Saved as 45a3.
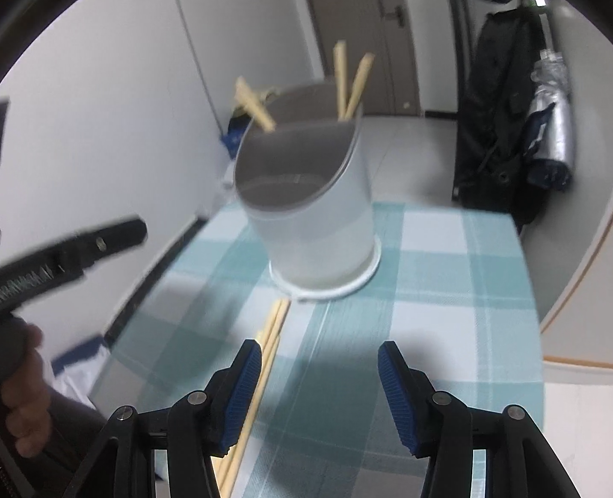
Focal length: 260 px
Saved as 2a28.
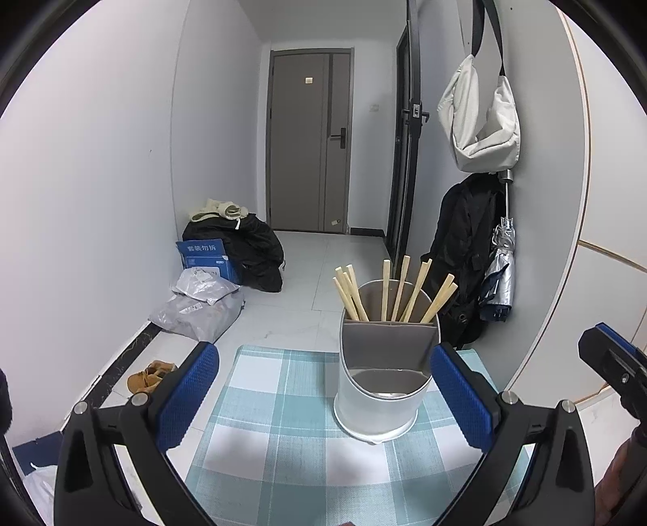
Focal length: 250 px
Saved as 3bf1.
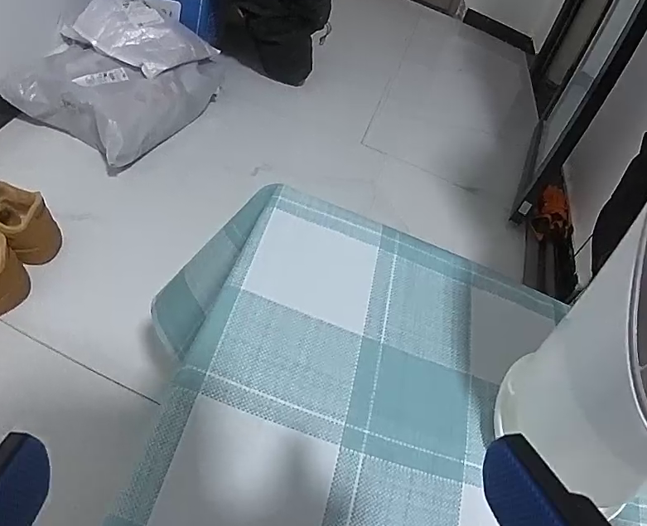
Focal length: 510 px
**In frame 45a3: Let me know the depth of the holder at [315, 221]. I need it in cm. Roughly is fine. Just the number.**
18

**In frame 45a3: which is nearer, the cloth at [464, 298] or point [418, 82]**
cloth at [464, 298]

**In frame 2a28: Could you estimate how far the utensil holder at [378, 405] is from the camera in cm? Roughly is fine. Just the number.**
22

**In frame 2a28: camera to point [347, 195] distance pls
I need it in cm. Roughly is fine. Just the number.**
241

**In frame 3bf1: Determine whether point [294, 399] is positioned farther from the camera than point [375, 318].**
No.

